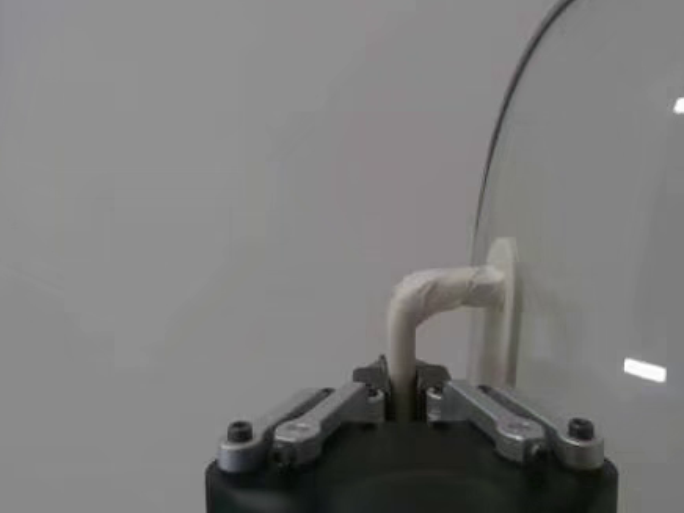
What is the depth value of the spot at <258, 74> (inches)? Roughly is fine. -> Approximately 23 in.
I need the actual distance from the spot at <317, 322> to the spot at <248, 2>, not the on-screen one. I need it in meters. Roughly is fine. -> Approximately 0.37 m.
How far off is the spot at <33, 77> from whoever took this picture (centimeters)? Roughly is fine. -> Approximately 69 cm.
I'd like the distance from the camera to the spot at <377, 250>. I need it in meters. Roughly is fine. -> Approximately 0.53 m.
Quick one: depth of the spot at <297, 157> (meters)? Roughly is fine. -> Approximately 0.56 m.
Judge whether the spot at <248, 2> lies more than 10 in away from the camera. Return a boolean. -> True
